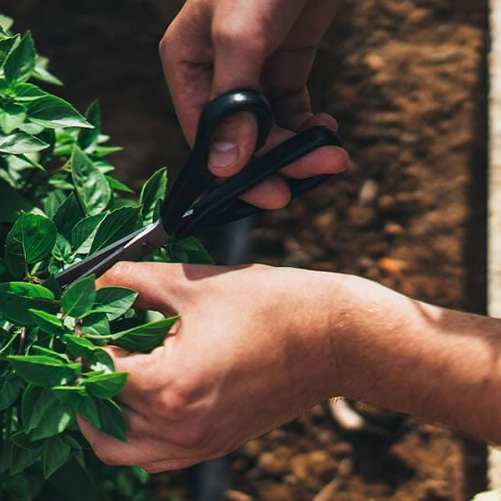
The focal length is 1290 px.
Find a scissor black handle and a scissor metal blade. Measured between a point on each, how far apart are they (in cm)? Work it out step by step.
Scissor black handle: pixel (252, 177), depth ≈ 64.7 cm
Scissor metal blade: pixel (117, 253), depth ≈ 64.4 cm
Offset across the image ≈ 7.8 cm
Depth offset = 64.7 − 64.4 = 0.3 cm
Straight-line distance = √(offset across the image² + depth offset²) = √(7.8² + 0.3²) = 7.8 cm
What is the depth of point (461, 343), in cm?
63.6
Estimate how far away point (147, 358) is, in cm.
60.4
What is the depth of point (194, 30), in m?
0.685
